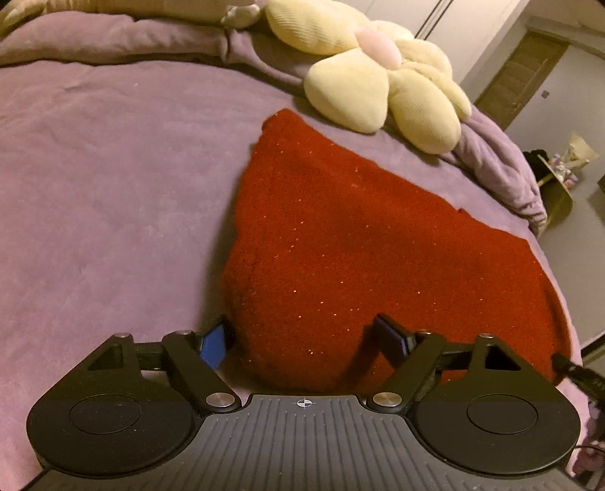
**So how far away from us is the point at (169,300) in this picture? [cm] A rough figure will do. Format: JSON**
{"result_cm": 17}

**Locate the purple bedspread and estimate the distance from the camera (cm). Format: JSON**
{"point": [114, 189], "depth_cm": 19}

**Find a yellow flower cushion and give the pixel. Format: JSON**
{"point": [386, 87]}

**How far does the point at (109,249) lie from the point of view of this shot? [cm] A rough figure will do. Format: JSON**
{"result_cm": 16}

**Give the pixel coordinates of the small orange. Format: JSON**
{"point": null}

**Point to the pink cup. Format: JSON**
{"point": null}

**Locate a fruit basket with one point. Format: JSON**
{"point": null}

